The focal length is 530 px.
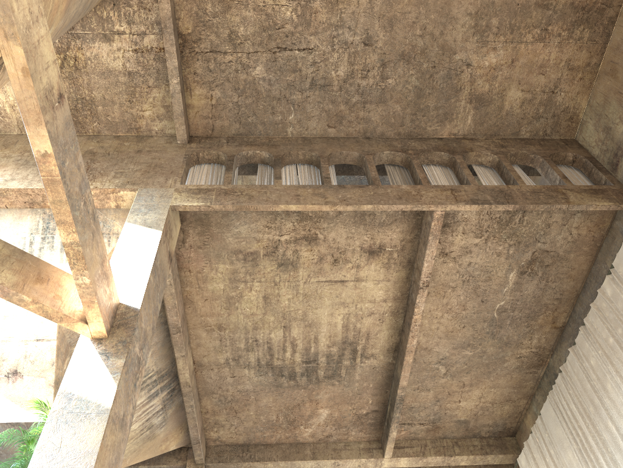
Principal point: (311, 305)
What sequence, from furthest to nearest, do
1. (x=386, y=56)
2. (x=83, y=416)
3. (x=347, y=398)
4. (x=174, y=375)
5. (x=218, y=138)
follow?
1. (x=347, y=398)
2. (x=174, y=375)
3. (x=218, y=138)
4. (x=386, y=56)
5. (x=83, y=416)

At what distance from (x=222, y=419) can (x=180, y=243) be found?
5152mm

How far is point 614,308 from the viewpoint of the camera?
9690 mm

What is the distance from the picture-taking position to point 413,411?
524 inches

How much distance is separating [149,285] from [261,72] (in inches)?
204

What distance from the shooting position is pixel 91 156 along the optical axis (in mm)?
9878

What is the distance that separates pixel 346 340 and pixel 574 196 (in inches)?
204

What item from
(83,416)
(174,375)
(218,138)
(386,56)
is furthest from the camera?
(174,375)

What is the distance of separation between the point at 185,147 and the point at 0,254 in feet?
17.0

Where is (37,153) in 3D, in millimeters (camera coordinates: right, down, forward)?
(-2447, -1365, 4773)

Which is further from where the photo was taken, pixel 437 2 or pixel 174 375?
pixel 174 375

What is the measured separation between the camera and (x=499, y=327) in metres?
11.6

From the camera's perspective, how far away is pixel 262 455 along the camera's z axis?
44.6ft

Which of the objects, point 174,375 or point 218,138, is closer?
point 218,138

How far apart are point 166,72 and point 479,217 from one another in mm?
6381

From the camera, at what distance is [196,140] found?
10583mm

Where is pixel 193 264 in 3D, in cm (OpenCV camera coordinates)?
(-223, -78, 1009)

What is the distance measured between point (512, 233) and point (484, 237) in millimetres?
523

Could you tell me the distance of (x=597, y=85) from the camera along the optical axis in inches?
410

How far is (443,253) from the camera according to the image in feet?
33.6

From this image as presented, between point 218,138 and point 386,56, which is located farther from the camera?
point 218,138

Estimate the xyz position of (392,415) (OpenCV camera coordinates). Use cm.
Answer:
(190, 256, 1253)

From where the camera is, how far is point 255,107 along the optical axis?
10444 mm
